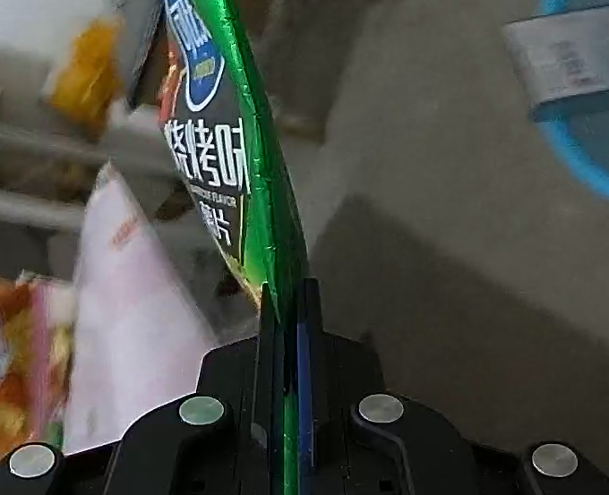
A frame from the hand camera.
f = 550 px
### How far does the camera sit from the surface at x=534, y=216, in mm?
The camera is 639 millimetres from the surface at x=534, y=216.

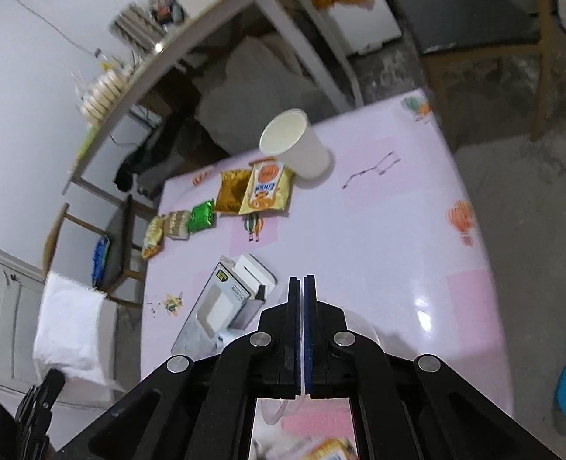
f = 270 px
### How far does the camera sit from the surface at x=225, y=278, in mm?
The camera is 396 millimetres from the surface at x=225, y=278.

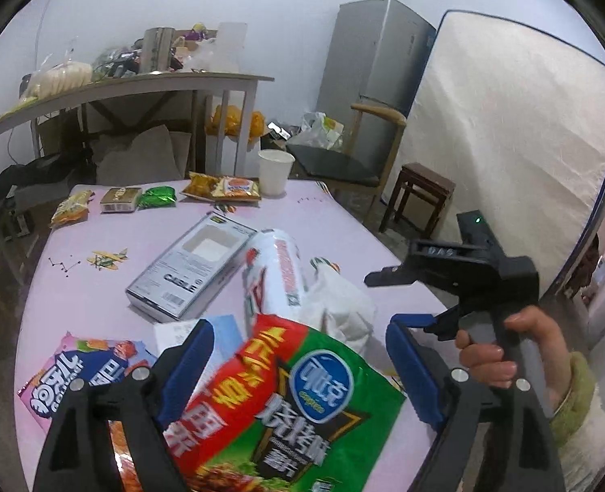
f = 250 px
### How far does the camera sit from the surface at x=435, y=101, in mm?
The camera is 1312 millimetres from the surface at x=435, y=101.

